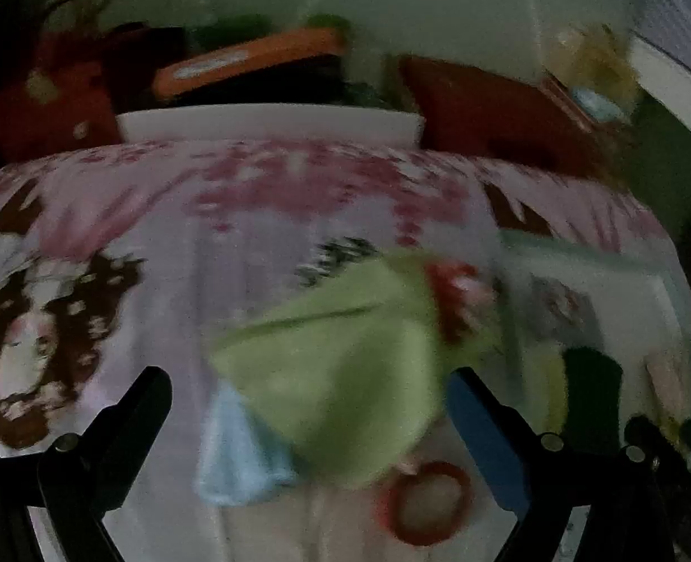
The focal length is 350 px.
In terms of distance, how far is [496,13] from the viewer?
0.508 metres

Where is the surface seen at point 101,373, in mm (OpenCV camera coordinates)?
(-176, 70, 199)

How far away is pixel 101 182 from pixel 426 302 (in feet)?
1.224

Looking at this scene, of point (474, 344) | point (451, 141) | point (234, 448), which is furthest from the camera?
point (451, 141)

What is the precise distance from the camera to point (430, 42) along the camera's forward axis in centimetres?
57.4

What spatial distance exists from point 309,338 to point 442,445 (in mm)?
120

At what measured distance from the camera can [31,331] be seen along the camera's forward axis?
0.657ft

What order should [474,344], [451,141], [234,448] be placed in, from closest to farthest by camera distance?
[234,448], [474,344], [451,141]

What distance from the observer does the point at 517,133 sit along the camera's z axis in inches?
18.63

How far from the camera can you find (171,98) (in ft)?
1.166

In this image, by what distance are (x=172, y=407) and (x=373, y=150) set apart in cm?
35.6

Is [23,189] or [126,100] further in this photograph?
[126,100]

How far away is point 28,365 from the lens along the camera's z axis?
185 mm

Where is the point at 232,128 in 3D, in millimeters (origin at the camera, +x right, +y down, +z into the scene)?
(-141, -197, 394)

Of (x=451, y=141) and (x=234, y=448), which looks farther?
(x=451, y=141)

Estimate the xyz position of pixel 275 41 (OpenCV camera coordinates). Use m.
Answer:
(-0.074, -0.282, 0.329)

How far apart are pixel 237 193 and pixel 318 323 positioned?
0.192 meters

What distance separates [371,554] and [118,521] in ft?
0.527

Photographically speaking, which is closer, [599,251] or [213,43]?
[599,251]

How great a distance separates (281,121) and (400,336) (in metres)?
0.334

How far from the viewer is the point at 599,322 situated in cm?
28.2

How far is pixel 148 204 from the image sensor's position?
11.98 inches

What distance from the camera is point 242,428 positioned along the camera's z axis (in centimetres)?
16.2
